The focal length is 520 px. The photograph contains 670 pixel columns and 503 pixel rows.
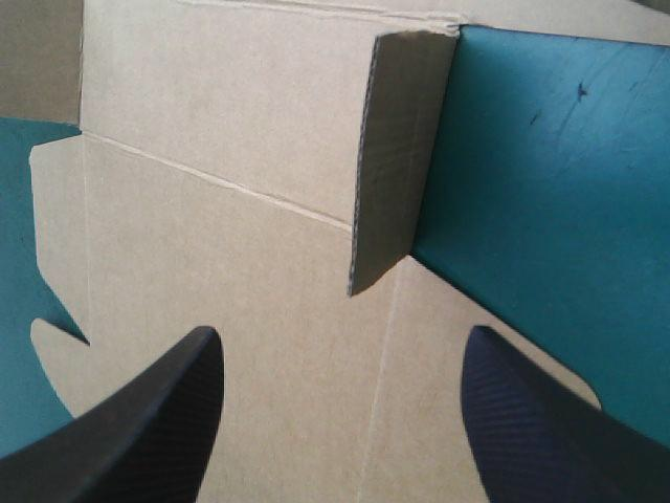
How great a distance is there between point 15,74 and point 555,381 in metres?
0.376

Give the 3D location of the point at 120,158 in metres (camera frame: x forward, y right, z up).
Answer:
(0.371, -0.152, 0.049)

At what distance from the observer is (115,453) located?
2.77 inches

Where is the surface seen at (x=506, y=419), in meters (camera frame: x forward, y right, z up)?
(0.095, 0.031, -0.035)

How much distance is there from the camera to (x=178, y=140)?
1.087ft

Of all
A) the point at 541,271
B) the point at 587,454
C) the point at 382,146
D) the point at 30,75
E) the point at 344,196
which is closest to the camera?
the point at 587,454

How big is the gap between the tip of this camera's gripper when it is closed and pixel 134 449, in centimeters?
5.7

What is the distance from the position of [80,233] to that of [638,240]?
393 millimetres

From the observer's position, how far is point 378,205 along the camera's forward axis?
18.8 cm

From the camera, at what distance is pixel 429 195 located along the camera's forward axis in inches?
9.27

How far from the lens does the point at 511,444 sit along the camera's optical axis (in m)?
0.093

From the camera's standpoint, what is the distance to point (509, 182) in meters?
0.213

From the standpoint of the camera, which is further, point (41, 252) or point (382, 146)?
point (41, 252)

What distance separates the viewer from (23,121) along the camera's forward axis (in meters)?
0.448

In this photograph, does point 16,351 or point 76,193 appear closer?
point 76,193

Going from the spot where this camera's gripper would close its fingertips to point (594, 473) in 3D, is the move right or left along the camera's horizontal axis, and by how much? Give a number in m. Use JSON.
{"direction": "right", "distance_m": 0.031}

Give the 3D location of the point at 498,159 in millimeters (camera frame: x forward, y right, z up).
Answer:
(214, 68, 28)

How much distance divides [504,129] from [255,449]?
25.6cm

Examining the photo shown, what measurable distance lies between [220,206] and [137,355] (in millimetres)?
164

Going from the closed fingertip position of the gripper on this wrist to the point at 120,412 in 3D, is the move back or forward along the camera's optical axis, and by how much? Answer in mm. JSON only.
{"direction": "back", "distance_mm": 40}

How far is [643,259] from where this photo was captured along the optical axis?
190mm

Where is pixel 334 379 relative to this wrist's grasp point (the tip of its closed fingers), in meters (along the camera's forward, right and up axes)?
(0.167, -0.001, -0.053)

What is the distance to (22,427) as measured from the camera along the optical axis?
1.871 ft

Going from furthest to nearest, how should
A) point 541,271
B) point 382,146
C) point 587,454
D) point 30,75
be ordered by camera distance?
point 30,75, point 541,271, point 382,146, point 587,454

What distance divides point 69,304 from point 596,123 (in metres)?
0.432

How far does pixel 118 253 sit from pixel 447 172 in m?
0.275

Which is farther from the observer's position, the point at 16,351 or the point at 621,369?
the point at 16,351
